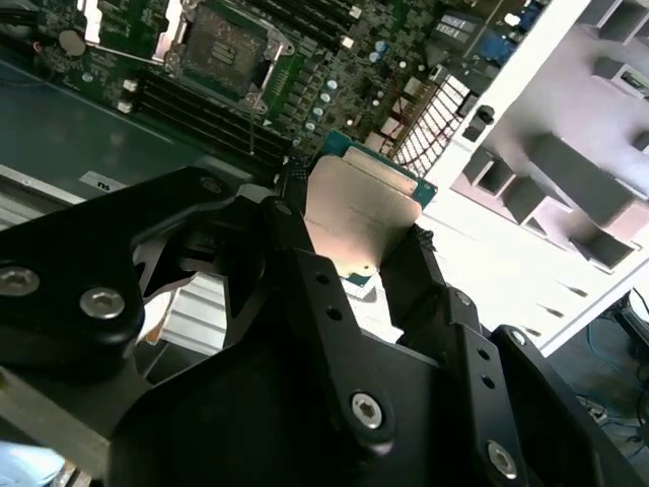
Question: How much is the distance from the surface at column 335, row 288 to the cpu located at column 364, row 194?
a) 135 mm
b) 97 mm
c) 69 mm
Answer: c)

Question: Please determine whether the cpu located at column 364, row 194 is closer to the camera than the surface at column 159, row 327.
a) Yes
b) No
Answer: a)

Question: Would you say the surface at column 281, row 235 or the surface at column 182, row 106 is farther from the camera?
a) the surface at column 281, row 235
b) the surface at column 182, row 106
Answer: b)

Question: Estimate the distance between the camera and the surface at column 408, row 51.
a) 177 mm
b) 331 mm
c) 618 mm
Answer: b)

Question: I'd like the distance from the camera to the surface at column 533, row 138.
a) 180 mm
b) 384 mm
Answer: b)

